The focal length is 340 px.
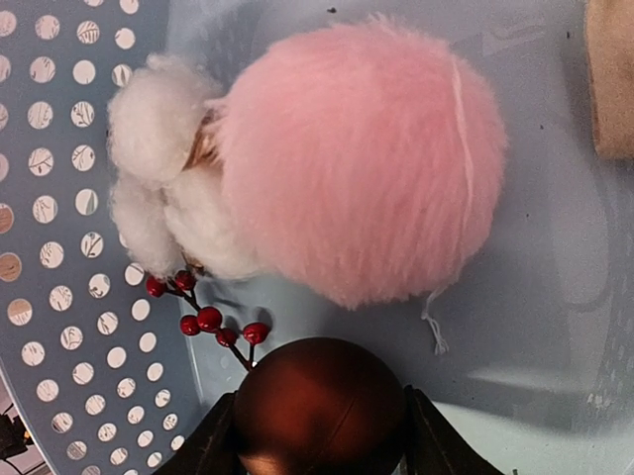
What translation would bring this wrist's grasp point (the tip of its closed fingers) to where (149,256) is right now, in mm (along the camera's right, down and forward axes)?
(-56, -45, 7)

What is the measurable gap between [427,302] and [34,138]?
0.127 meters

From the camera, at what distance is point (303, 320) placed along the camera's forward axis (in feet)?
0.357

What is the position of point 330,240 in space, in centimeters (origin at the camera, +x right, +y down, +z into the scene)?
(0.2, 0.1, 5.6)

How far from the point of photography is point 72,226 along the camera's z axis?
0.299 feet

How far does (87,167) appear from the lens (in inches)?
3.68

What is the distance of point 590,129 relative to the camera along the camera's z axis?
6.2 cm

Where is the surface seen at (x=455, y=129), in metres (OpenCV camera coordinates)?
(0.021, -0.017, 0.048)

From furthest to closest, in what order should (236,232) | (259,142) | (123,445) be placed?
(123,445)
(236,232)
(259,142)

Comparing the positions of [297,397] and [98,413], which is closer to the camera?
[297,397]

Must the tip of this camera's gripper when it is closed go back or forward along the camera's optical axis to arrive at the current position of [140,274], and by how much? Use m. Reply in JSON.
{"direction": "forward", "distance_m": 0.024}

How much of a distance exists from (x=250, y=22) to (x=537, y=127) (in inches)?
3.72

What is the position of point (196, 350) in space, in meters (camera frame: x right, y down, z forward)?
(-0.056, 0.053, 0.143)

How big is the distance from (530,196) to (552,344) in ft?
0.139

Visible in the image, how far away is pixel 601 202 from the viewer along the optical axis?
0.064 m

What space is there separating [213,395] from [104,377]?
0.057 meters

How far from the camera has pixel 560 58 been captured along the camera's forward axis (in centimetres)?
6.1

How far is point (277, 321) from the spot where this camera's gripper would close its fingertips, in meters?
0.034

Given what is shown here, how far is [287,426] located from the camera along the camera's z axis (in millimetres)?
67

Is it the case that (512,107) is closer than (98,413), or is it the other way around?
(512,107)

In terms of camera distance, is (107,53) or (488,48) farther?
(107,53)

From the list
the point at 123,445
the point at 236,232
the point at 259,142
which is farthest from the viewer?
the point at 123,445

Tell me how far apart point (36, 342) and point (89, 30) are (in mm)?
106

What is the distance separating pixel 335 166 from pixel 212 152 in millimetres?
38

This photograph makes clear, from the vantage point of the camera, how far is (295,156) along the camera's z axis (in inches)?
2.07

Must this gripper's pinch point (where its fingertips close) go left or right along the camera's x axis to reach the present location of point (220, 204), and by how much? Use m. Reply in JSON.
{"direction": "left", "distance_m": 0.025}

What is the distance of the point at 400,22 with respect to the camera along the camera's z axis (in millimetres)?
77
